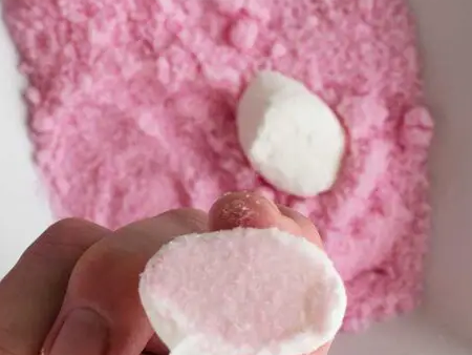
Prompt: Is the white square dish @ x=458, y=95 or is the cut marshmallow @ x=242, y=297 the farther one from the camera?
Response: white square dish

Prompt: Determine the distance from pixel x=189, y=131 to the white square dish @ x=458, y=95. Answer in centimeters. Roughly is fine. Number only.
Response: 7

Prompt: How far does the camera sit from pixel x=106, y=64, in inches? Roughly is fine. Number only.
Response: 16

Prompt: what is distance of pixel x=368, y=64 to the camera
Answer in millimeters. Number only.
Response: 415

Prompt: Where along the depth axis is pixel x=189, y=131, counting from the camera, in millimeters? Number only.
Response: 412

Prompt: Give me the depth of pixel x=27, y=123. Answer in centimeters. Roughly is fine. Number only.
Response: 41

